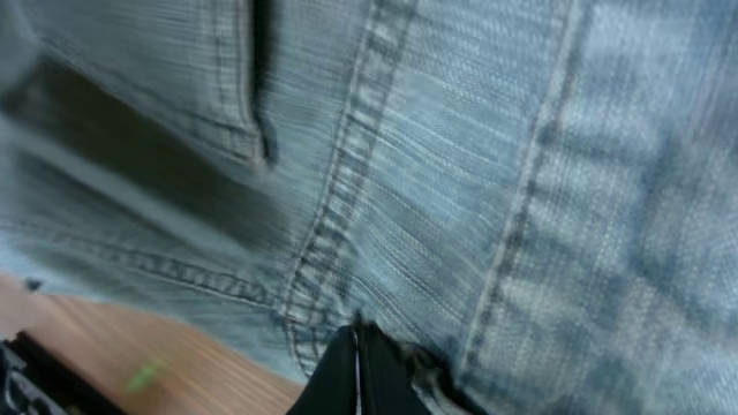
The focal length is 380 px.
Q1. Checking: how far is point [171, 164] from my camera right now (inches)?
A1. Roughly 6.5 in.

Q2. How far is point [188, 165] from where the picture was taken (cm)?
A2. Somewhere near 16.1 cm.

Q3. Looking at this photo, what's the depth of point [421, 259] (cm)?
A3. Estimated at 12.0 cm.

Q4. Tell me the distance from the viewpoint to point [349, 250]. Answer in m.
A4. That's 0.132 m.

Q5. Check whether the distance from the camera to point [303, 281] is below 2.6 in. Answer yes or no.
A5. No.

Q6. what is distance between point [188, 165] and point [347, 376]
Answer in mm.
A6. Roughly 128 mm.

